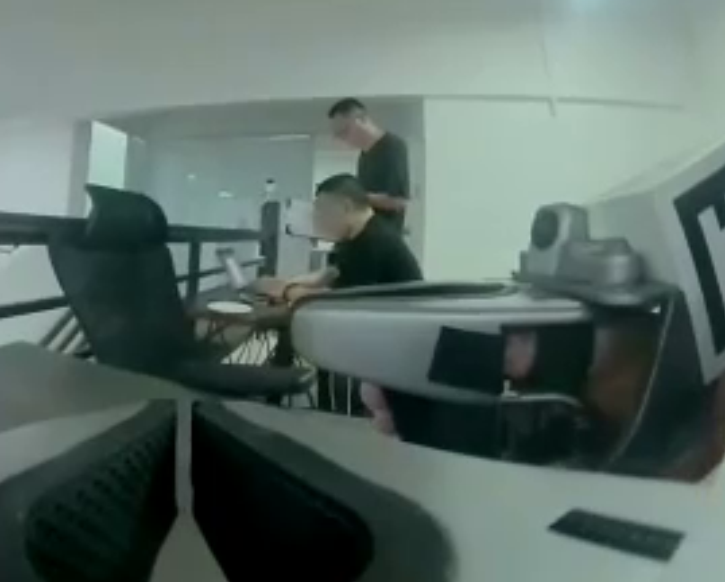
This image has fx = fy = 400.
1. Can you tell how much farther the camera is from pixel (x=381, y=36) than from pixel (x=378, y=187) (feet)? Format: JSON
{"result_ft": 3.0}
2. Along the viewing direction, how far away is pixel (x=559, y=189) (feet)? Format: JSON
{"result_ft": 10.9}
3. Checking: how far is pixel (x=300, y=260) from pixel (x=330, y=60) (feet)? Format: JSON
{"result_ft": 7.4}
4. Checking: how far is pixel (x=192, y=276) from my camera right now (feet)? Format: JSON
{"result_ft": 5.8}
